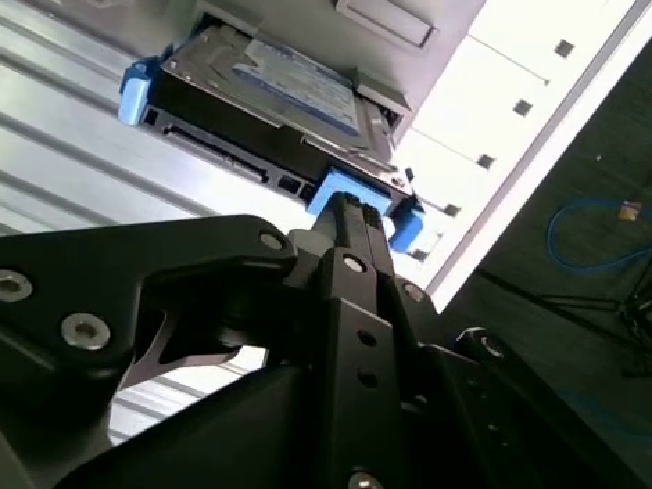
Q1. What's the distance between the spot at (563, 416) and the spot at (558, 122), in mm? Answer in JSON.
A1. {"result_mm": 286}

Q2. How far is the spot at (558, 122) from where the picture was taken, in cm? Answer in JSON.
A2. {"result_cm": 35.2}

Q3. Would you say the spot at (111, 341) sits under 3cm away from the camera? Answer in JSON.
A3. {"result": false}

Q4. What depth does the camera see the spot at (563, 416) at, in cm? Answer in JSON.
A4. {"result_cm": 10.7}

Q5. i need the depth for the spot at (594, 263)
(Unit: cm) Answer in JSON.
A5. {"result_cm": 131.6}

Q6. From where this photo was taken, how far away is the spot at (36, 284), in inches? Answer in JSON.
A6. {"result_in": 3.0}

